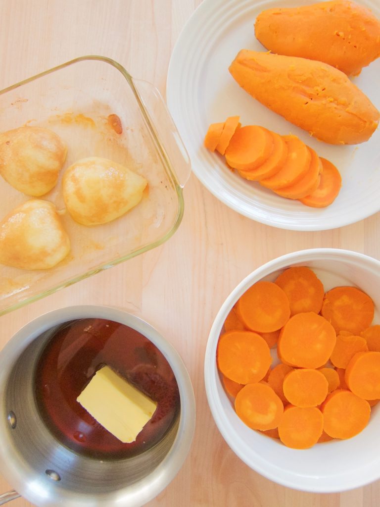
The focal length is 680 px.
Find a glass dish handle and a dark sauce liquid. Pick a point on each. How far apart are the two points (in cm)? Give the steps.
Glass dish handle: at (164, 129), depth: about 65.1 cm
Dark sauce liquid: at (79, 370), depth: about 62.8 cm
Difference across the image: about 24.1 cm
Depth difference = 65.1 - 62.8 = 2.3 cm
Straight-line distance = sqrt(difference across the image^2 + depth difference^2) = sqrt(24.1^2 + 2.3^2) = 24.2 cm
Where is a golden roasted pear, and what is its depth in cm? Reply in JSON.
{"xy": [100, 190], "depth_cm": 63.8}
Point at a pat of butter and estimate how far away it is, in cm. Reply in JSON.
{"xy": [117, 404], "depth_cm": 60.6}
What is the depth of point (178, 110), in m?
0.689
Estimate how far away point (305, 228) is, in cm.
68.3
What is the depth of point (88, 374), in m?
0.629
